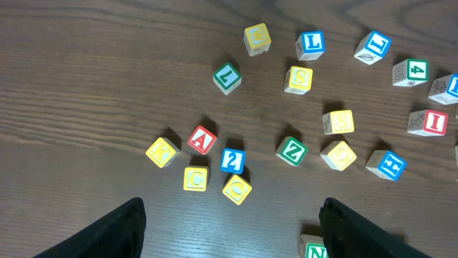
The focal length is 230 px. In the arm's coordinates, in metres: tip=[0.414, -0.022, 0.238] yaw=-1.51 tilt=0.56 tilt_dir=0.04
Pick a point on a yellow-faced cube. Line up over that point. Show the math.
Yellow-faced cube: pixel (237, 187)
Spot straight below the gripper: (226, 172)
Offset right in the image ≈ 0.015 m
Offset up in the image ≈ -0.020 m
Image right, in the arm's axes = (cos(yaw), sin(yaw)) = (cos(-1.51), sin(-1.51)) = (0.061, -0.998)
Image up, in the arm's axes = (-sin(yaw), cos(yaw)) = (0.998, 0.061)
Move = offset right × image right + offset up × image up = 0.015 × (0.061, -0.998) + (-0.020) × (0.998, 0.061) = (-0.019, -0.016) m
New position = tip + move = (0.414, -0.022) + (-0.019, -0.016) = (0.395, -0.038) m
Distance to move = √((-0.019)² + (-0.016)²) = 0.025 m
Lined up to begin with (within 0.02 m)? 0.025 ≥ 0.02, so no
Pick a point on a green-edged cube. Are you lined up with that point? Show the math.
Green-edged cube: pixel (226, 75)
Spot straight below the gripper: (226, 172)
Offset right in the image ≈ -0.003 m
Offset up in the image ≈ 0.130 m
Image right, in the arm's axes = (cos(yaw), sin(yaw)) = (cos(-1.51), sin(-1.51)) = (0.061, -0.998)
Image up, in the arm's axes = (-sin(yaw), cos(yaw)) = (0.998, 0.061)
Move = offset right × image right + offset up × image up = -0.003 × (0.061, -0.998) + 0.130 × (0.998, 0.061) = (0.130, 0.011) m
New position = tip + move = (0.414, -0.022) + (0.130, 0.011) = (0.544, -0.011) m
Distance to move = √(0.130² + 0.011²) = 0.130 m
Lined up (within 0.02 m)? 0.130 ≥ 0.02, so no
